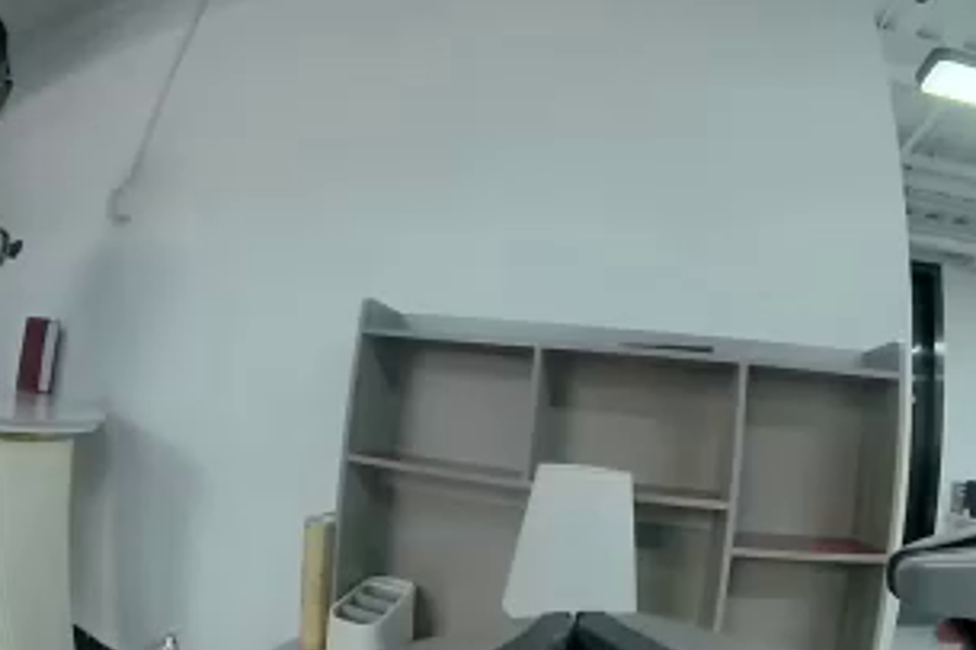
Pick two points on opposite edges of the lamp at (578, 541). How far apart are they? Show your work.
Physical span ≈ 13.3 cm
Endpoints: (520, 541), (635, 541)
Span in the image = 635 − 520 = 115 px
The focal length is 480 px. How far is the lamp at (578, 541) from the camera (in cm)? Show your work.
Depth = focal length × physical span ÷ span in the image = 480 × 13.3 ÷ 115 = 55.5 cm
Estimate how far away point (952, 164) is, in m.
2.505
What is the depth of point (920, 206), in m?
3.030
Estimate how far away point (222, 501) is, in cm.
95.1
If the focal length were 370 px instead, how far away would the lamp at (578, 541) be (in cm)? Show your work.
Depth = focal length × physical span ÷ span in the image = 370 × 13.3 ÷ 115 = 42.8 cm
